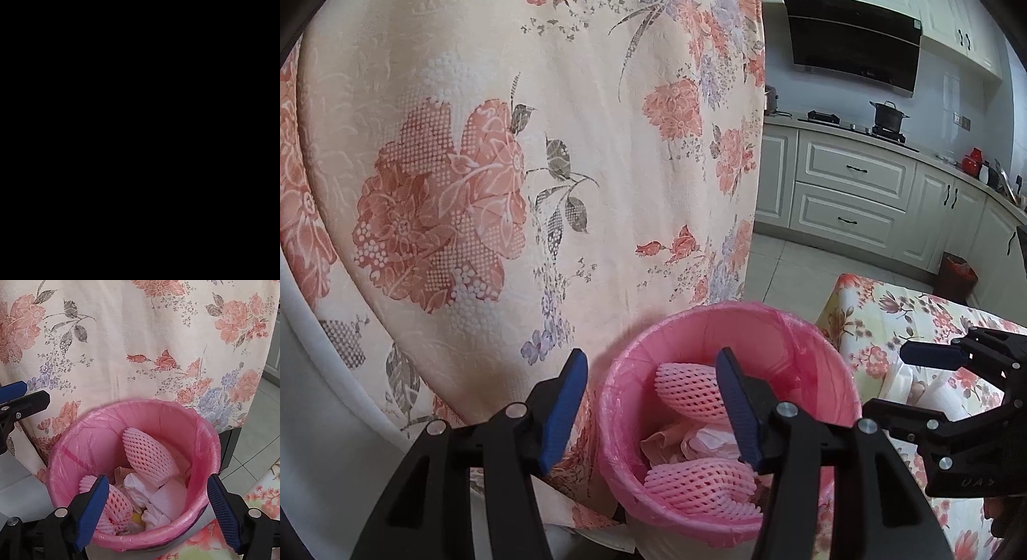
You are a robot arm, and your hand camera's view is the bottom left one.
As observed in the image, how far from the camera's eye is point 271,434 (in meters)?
1.001

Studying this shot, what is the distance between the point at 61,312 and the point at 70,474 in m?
0.255

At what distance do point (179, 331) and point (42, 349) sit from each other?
220 mm

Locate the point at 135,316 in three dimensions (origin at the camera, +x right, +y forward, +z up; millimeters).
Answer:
(-12, 257, 170)

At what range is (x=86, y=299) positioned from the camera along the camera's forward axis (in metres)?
0.216

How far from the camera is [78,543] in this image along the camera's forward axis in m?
0.061

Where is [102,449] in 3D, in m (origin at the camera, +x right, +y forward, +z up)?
(-0.074, 0.348, -0.058)

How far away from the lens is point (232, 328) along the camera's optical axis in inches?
13.00

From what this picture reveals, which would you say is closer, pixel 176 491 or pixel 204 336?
pixel 176 491

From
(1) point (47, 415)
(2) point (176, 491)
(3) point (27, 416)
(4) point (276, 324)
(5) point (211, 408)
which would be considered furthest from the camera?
(4) point (276, 324)

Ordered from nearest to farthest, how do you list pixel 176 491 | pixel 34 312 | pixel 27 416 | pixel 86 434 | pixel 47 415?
pixel 27 416
pixel 34 312
pixel 47 415
pixel 176 491
pixel 86 434

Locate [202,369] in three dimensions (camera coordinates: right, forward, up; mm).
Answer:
(136, 366, 114)

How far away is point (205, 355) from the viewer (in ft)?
1.136

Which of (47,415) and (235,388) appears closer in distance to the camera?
(47,415)

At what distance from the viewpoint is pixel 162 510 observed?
267mm

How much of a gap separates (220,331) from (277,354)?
1.472 meters

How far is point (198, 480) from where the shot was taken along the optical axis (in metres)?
0.219

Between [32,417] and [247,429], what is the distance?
48.76 inches

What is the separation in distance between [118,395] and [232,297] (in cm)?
32.7

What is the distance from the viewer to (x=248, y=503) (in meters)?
0.209

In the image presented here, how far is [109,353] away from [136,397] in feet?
0.354

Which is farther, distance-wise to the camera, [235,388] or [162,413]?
[235,388]

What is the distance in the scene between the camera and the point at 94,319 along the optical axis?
0.241 metres
